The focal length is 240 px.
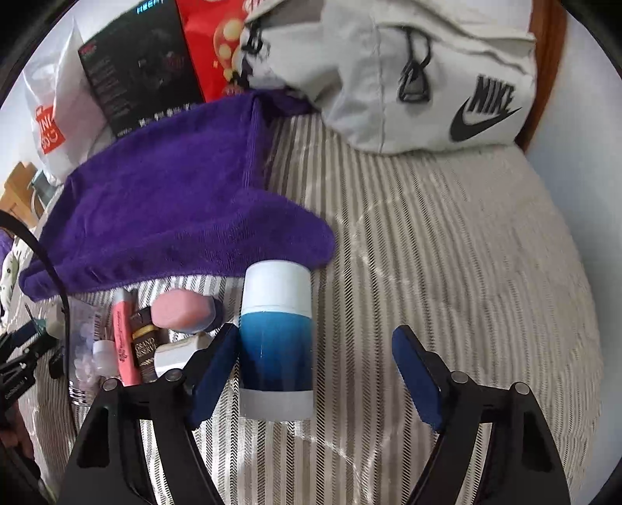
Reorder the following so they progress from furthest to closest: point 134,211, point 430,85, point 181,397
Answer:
point 134,211 → point 430,85 → point 181,397

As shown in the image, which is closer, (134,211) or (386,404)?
(386,404)

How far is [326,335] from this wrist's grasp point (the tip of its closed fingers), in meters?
0.006

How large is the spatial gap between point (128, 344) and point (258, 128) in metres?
0.197

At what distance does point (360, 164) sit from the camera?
198mm

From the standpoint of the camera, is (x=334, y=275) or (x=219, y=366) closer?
(x=219, y=366)

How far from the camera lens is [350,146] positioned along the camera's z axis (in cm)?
21.2

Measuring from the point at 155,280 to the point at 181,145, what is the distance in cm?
17.8

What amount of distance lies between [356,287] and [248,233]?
0.232ft

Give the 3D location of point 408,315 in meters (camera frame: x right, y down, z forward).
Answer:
(0.055, 0.030, 0.133)

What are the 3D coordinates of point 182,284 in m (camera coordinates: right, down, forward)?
(-0.093, 0.014, 0.149)

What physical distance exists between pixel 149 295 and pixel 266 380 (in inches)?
4.69

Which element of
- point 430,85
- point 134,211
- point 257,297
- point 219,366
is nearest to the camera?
point 219,366

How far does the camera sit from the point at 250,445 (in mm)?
101

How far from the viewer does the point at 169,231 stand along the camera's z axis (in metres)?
0.124

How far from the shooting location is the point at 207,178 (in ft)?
0.634

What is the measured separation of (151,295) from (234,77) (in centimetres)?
27.4

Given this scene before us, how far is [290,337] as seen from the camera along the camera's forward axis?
0.101m

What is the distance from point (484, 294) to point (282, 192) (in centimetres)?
17.0

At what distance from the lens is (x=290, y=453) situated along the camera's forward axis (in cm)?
9.9

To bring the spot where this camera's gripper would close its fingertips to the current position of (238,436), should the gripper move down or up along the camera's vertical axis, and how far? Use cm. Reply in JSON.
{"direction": "down", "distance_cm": 5.9}

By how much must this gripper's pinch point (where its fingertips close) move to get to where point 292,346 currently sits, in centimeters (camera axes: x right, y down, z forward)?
(-1.1, -0.1, -3.0)

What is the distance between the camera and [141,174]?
0.214 m

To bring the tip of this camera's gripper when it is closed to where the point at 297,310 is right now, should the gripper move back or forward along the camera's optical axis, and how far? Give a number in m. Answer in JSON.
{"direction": "back", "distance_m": 0.022}

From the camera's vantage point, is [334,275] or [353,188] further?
[353,188]

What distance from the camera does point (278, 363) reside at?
9.4cm

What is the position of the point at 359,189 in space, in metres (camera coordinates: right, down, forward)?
(0.034, -0.060, 0.182)
